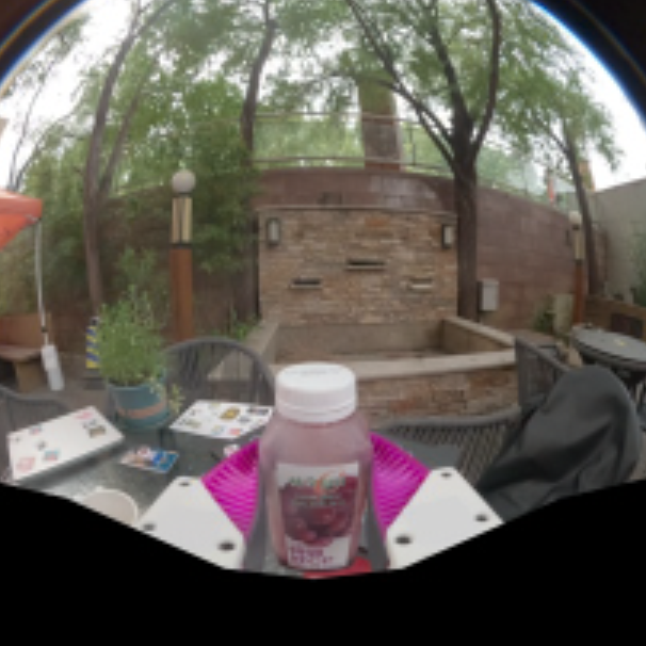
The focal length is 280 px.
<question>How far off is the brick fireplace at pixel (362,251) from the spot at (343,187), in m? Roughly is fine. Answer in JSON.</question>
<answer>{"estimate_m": 0.9}</answer>
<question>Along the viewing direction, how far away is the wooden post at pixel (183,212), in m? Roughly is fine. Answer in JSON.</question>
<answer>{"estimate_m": 2.3}</answer>
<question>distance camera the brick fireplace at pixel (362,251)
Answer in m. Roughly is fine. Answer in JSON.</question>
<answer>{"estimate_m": 3.3}</answer>
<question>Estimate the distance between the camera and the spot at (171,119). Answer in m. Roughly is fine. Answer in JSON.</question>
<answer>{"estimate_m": 2.3}</answer>
